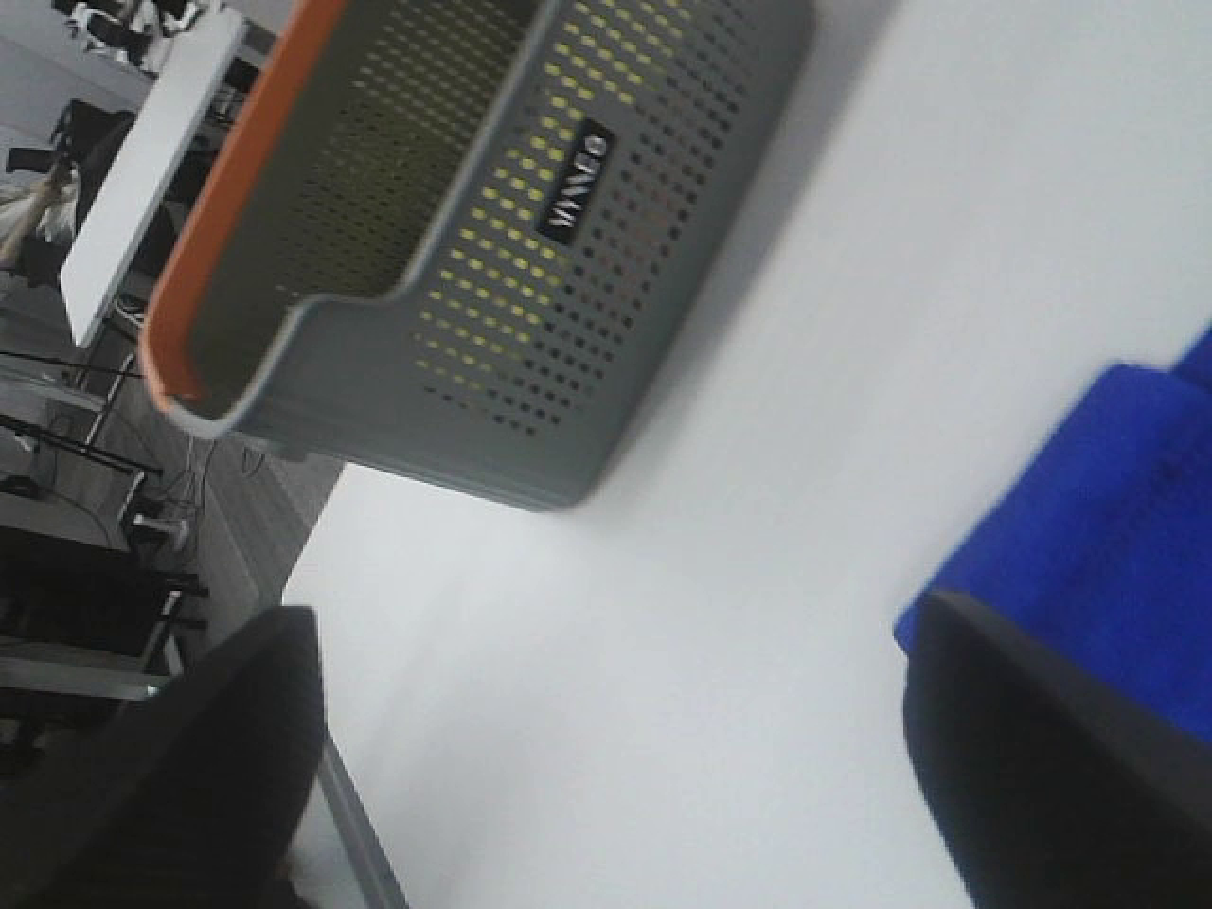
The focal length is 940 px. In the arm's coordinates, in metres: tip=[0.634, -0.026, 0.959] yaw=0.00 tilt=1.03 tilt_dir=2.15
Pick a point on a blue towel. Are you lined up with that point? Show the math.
Blue towel: pixel (1091, 557)
Spot straight below the gripper: (1099, 779)
Offset right in the image ≈ 0.014 m
Offset up in the image ≈ 0.057 m
Image right, in the arm's axes = (cos(yaw), sin(yaw)) = (cos(0.00), sin(0.00)) = (1.000, 0.000)
Image up, in the arm's axes = (-sin(yaw), cos(yaw)) = (0.000, 1.000)
Move = offset right * image right + offset up * image up = 0.014 * (1.000, 0.000) + 0.057 * (0.000, 1.000) = (0.014, 0.057) m
Goal = tip + move = (0.634, -0.026) + (0.014, 0.057) = (0.648, 0.031) m
Distance to move = sqrt(0.014^2 + 0.057^2) = 0.059 m
Lined up (within 0.02 m)? 0.059 >= 0.02, so no
